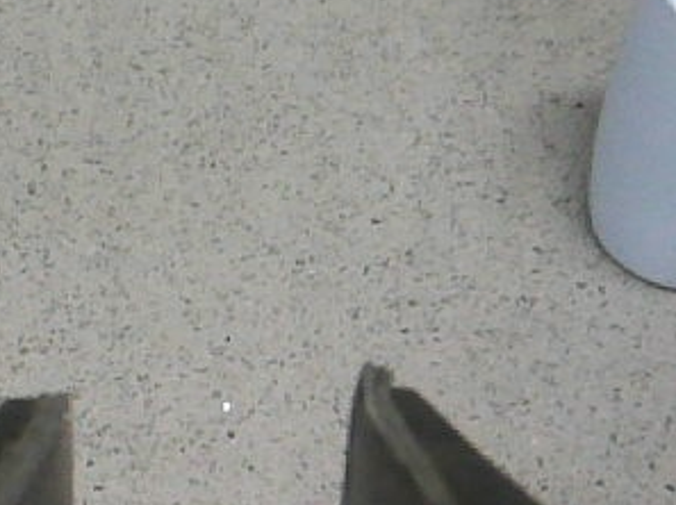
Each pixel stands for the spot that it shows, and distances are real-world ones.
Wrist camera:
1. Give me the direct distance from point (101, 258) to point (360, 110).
0.113 m
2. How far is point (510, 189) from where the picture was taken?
0.390 m
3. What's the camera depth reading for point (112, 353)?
0.332 m
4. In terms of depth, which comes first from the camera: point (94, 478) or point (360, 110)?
point (94, 478)
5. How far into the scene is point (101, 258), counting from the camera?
0.353 m
